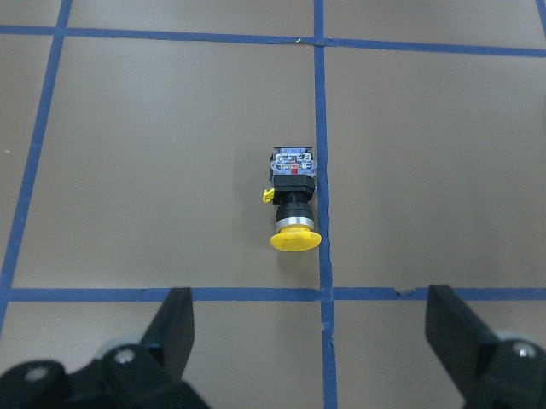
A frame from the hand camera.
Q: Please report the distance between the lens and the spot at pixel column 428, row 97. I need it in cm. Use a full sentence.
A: Along the camera's viewing axis, the spot at pixel column 428, row 97 is 37.1 centimeters out.
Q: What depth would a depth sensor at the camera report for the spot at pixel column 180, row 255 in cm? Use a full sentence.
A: The scene depth at the spot at pixel column 180, row 255 is 30.9 centimeters.
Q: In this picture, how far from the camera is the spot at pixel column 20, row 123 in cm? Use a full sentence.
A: The range from the camera to the spot at pixel column 20, row 123 is 33.6 centimeters.
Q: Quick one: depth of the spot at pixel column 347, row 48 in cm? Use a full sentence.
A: The spot at pixel column 347, row 48 is at a depth of 38.2 centimeters.
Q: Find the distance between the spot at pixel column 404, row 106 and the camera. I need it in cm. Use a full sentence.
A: Judging by eye, the spot at pixel column 404, row 106 is 36.6 centimeters from the camera.
